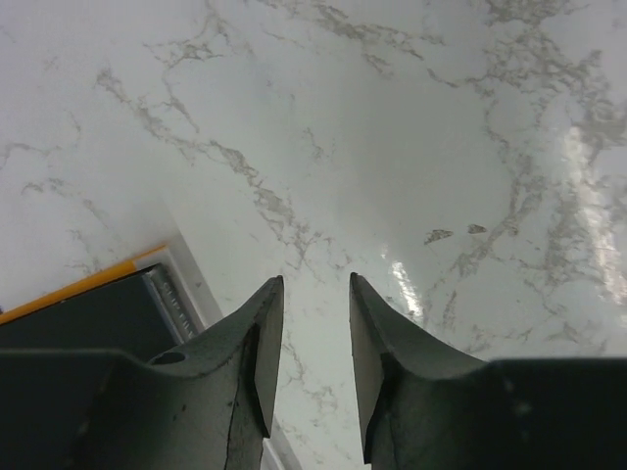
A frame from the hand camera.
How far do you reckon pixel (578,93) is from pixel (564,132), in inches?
Straight line: 0.7 inches.
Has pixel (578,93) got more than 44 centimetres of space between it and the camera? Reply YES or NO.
NO.
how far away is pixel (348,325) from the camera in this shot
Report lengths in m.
Estimated at 0.243 metres.
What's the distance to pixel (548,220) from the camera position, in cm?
It's about 19.8 centimetres away.
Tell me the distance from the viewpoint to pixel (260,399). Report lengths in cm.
Approximately 8.5 centimetres.
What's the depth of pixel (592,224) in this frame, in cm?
Close to 19.4 centimetres.
